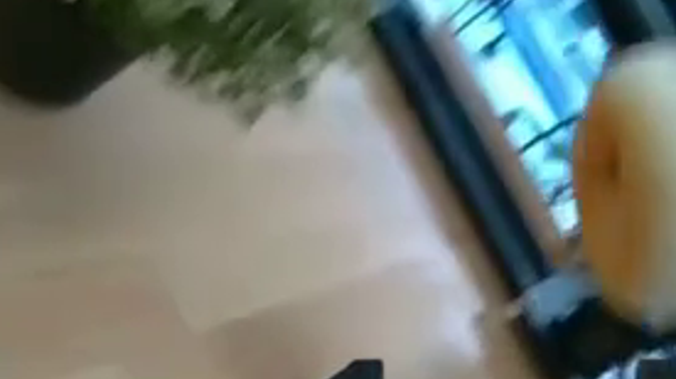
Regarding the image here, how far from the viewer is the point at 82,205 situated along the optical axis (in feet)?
1.288

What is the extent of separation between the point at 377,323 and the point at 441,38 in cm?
34.6

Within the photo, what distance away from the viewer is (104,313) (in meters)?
0.368

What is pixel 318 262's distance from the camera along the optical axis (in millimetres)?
493

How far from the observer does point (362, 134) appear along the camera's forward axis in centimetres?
60.3

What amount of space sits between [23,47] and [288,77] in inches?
4.91

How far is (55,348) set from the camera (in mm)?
342

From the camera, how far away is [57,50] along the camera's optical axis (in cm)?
36.6

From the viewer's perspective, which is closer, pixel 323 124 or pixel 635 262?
pixel 635 262

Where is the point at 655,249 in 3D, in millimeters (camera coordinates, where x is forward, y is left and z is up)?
(129, -53, -10)

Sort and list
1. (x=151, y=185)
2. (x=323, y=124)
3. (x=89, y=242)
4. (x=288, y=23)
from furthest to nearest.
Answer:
1. (x=323, y=124)
2. (x=151, y=185)
3. (x=89, y=242)
4. (x=288, y=23)

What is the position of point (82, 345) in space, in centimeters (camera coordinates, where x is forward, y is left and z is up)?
(35.2, 11.0, -6.8)

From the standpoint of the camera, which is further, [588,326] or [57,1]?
[588,326]

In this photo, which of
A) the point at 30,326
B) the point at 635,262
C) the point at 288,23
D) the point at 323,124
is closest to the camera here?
the point at 635,262

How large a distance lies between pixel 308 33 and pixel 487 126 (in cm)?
43.4

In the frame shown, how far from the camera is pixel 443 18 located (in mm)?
782

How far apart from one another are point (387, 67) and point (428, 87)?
0.129 ft

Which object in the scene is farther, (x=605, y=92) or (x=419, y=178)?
(x=419, y=178)

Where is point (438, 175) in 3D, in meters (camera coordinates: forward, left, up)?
(0.656, -0.084, 0.010)

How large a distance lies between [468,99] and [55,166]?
422 mm

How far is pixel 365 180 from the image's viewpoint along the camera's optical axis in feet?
1.885

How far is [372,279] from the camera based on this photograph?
1.709 feet

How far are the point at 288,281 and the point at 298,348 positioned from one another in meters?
0.041
